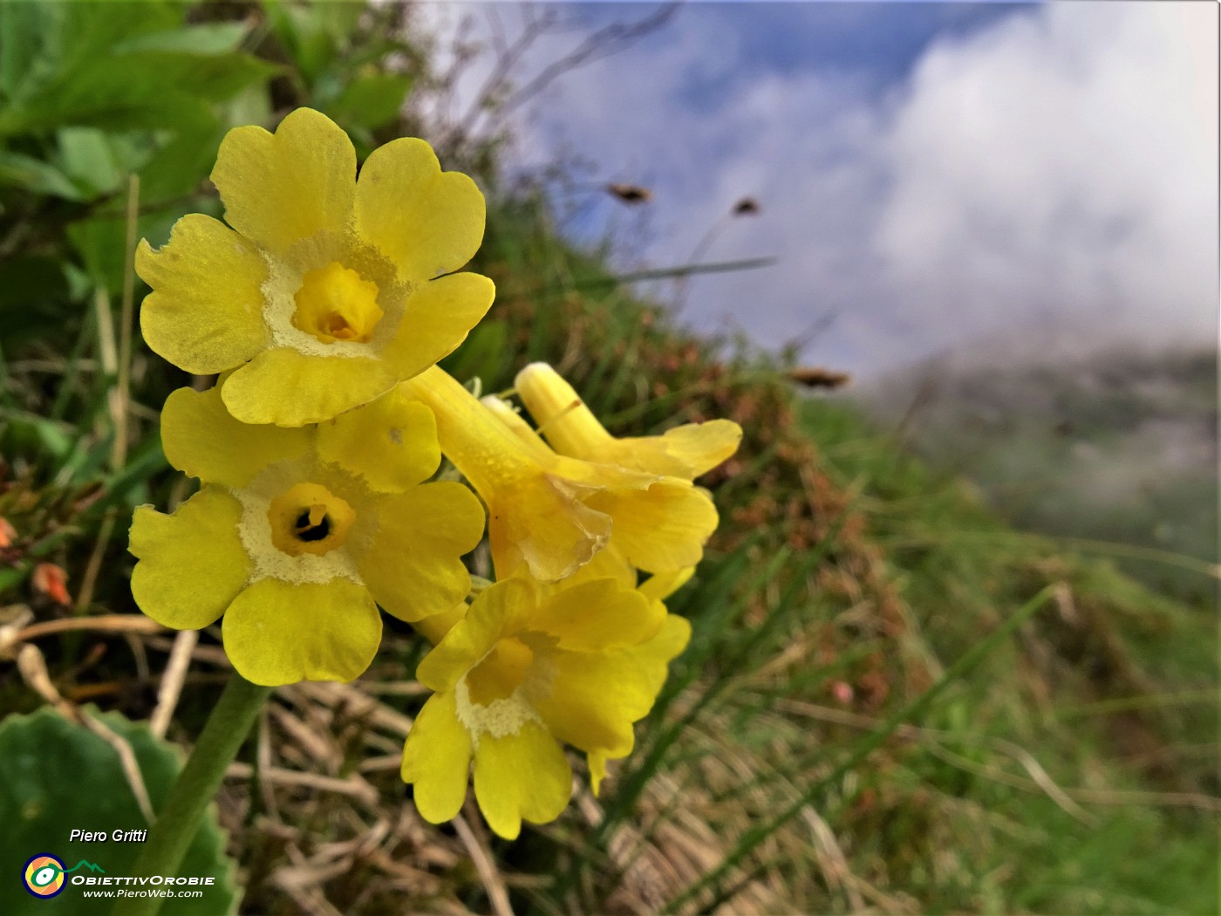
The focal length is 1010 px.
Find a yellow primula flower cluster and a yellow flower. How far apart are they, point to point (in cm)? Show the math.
Yellow primula flower cluster: pixel (370, 466), depth ≈ 5.8 cm
Yellow flower: pixel (317, 272), depth ≈ 6.2 cm
Gap across the image ≈ 1.3 cm
Depth gap = 6.2 − 5.8 = 0.4 cm
Distance = √(gap across the image² + depth gap²) = √(1.3² + 0.4²) = 1.4 cm
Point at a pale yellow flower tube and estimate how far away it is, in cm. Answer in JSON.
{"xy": [562, 494], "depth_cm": 6.5}
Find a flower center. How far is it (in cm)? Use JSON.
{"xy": [337, 304], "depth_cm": 6.3}
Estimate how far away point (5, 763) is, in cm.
7.7
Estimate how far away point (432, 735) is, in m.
0.060
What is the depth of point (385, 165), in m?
0.060
